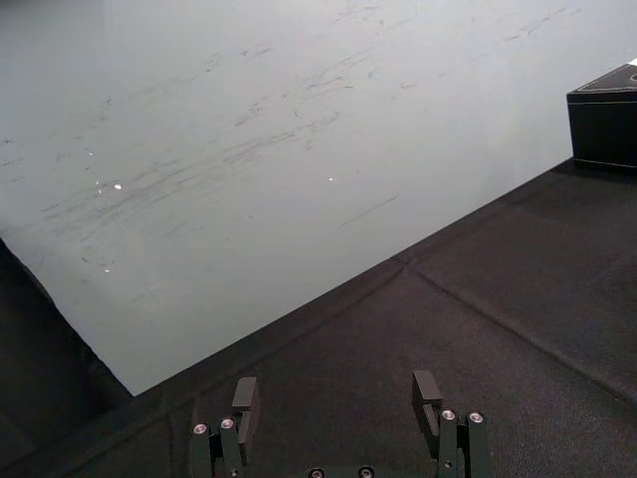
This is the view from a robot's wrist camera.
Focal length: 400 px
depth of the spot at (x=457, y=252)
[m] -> 0.541 m
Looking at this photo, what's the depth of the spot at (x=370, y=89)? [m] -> 0.663 m
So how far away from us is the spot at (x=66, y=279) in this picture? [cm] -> 63.0 cm
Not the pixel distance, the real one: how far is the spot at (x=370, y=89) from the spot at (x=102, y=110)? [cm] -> 42.2 cm
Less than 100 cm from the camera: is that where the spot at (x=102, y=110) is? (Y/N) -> Y
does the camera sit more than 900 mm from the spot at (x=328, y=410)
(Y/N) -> N
